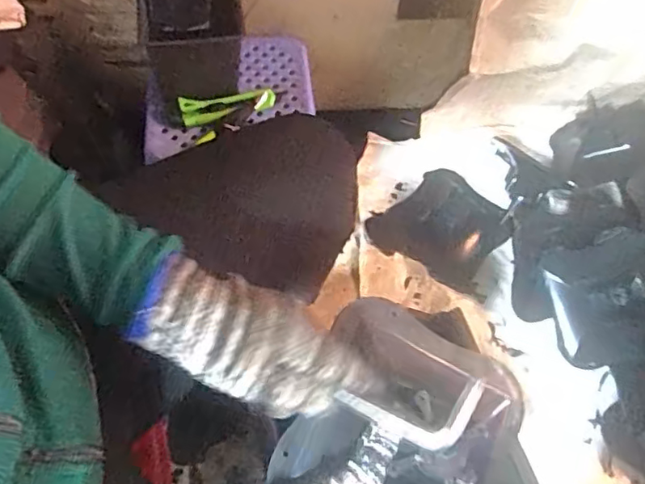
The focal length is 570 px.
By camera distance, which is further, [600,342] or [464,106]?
[464,106]

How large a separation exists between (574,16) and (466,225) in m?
0.380

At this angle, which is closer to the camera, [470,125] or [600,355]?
[600,355]

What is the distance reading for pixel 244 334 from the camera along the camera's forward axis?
14.54 inches

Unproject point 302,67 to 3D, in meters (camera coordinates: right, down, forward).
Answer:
(-0.029, -0.259, 0.838)

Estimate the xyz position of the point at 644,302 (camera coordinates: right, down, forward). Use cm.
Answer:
(48.2, 9.0, 85.7)

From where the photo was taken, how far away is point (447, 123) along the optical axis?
3.387 feet

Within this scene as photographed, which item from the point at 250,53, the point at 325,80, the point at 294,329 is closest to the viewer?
the point at 294,329

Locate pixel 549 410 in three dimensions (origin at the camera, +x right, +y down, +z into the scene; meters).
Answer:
(0.341, 0.252, 0.871)

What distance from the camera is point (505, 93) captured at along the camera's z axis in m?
1.031

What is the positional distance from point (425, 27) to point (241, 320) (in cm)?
70.2

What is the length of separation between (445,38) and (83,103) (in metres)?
0.602

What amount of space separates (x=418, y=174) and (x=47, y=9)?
25.64 inches

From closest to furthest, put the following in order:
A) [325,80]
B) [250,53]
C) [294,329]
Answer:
[294,329] < [250,53] < [325,80]

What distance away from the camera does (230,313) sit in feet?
1.224

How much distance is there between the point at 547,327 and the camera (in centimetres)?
91.0

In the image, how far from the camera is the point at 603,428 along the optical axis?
33.60 inches

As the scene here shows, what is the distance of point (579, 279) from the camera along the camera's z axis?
89.4 cm

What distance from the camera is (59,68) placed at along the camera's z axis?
34.59 inches

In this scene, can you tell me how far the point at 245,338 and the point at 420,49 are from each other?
732 millimetres

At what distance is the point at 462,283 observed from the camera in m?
0.944

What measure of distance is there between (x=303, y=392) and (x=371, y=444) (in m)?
0.063

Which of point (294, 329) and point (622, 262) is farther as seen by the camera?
point (622, 262)
